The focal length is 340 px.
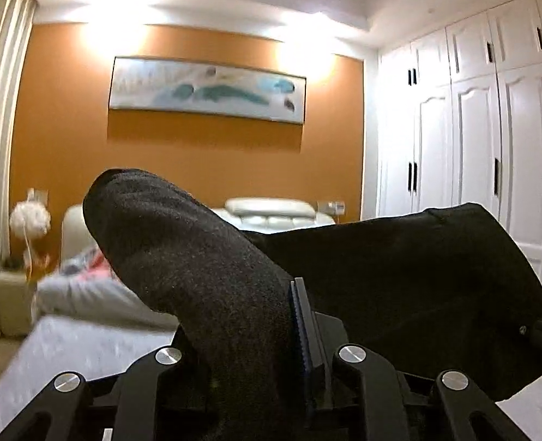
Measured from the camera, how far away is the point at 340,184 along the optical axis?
2.67 meters

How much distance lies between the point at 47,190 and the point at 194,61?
4.574ft

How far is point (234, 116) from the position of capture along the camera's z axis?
234.6cm

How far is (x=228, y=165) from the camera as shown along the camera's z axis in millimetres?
2356

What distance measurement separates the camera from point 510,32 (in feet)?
4.54

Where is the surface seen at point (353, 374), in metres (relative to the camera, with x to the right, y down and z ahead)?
(0.020, 0.038, 0.075)

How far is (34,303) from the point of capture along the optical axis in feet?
4.18

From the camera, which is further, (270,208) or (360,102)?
(360,102)

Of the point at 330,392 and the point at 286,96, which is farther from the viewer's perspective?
the point at 286,96

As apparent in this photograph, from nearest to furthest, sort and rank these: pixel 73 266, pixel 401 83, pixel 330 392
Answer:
pixel 330 392 < pixel 73 266 < pixel 401 83

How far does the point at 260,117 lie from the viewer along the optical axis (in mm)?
2398

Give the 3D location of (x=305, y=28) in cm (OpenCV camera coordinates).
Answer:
(28.7, -152.7, 238.4)

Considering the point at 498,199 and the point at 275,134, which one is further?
the point at 275,134

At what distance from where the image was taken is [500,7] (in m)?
1.40

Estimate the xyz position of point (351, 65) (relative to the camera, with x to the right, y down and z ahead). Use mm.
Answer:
(703, -1316, 2623)

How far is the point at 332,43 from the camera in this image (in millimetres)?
2532

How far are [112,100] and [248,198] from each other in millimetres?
1190

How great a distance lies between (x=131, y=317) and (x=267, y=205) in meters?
1.27

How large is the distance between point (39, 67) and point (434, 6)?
286.8 cm

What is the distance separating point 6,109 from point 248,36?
187.9 centimetres

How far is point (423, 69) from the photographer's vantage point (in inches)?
84.81

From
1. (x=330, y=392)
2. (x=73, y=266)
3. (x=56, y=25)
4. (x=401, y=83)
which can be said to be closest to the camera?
(x=330, y=392)

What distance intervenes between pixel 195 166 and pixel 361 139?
138.9 centimetres
